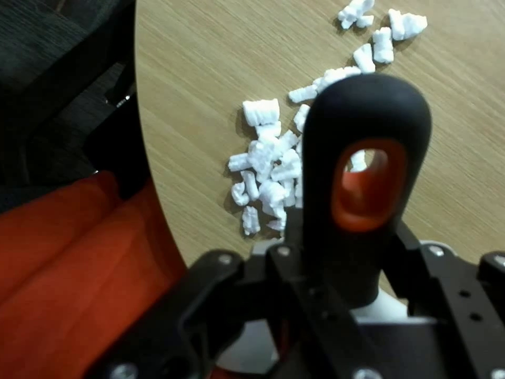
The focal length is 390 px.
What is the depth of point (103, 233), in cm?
36.9
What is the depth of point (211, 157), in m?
0.368
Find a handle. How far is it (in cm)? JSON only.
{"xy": [369, 112], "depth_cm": 10.0}
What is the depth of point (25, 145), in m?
0.457
